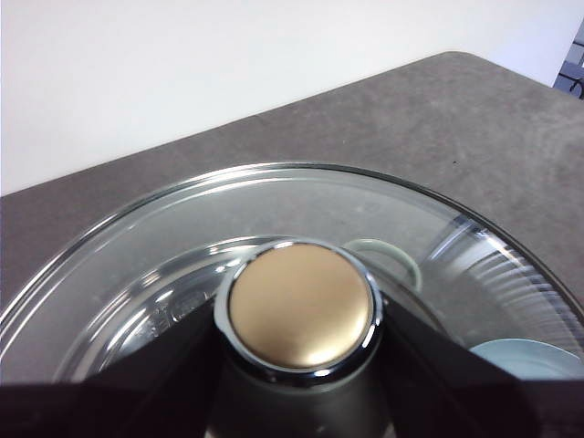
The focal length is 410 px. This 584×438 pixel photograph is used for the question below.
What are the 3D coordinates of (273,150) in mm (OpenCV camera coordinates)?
(-40, -110, 655)

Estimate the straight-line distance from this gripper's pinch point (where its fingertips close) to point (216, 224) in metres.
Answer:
0.080

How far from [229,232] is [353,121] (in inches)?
22.29

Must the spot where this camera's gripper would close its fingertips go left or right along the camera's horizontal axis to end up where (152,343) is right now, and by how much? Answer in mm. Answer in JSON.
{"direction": "left", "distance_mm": 33}

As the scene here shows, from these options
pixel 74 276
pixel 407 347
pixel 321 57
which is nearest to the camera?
pixel 407 347

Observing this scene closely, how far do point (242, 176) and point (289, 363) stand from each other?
132 millimetres

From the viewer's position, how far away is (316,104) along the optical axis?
766mm

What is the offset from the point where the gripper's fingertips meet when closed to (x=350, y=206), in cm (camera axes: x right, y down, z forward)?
(2.6, -3.3, 7.2)

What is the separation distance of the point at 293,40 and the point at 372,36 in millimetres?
189

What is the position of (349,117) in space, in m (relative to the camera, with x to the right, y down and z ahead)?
(0.089, -0.181, 0.732)

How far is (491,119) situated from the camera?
2.387ft

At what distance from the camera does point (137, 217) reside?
0.625 feet

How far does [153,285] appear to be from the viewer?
182 millimetres

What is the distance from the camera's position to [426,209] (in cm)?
19.4

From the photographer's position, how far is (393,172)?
0.614 meters

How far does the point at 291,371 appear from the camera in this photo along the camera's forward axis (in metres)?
0.086

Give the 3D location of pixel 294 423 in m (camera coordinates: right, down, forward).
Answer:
(-0.001, 0.048, 0.097)

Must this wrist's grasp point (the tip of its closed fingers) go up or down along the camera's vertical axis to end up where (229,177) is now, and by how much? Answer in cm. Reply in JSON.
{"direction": "up", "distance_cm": 4.8}

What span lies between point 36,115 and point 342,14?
51.4cm

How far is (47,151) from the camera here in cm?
57.5

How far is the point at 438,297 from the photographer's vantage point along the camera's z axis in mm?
187

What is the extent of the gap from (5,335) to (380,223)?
0.530ft

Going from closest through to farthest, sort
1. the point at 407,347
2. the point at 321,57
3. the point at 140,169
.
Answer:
the point at 407,347 → the point at 140,169 → the point at 321,57

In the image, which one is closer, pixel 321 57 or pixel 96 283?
pixel 96 283

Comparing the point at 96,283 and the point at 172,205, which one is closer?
the point at 96,283

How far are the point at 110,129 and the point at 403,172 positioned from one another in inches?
17.13

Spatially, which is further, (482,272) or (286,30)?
(286,30)
